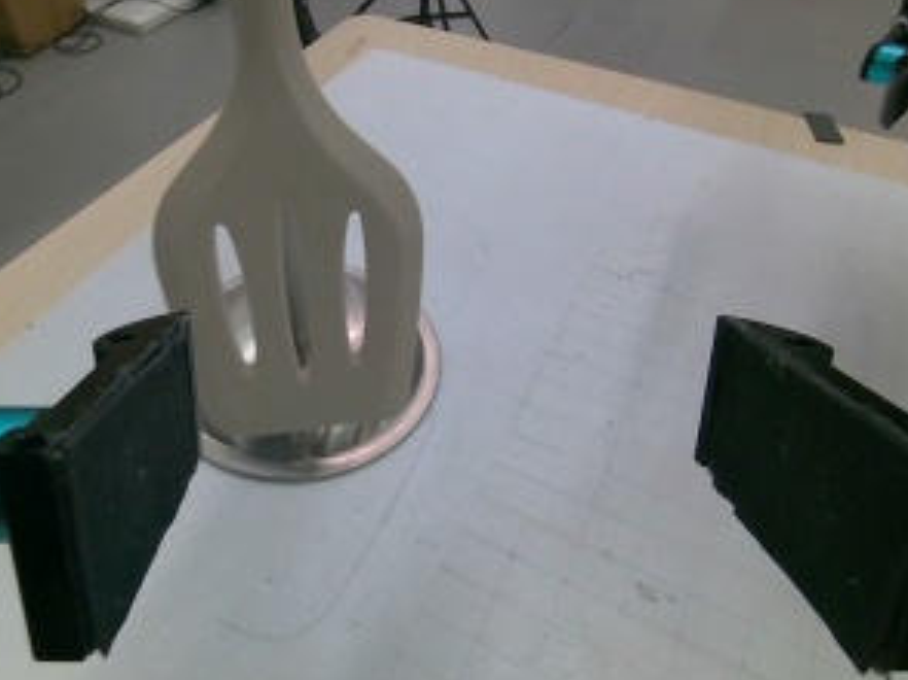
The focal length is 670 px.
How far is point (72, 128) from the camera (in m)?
1.657
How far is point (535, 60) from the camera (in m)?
0.626
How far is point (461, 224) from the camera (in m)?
0.439
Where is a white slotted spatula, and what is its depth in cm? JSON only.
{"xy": [276, 183], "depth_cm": 21.0}
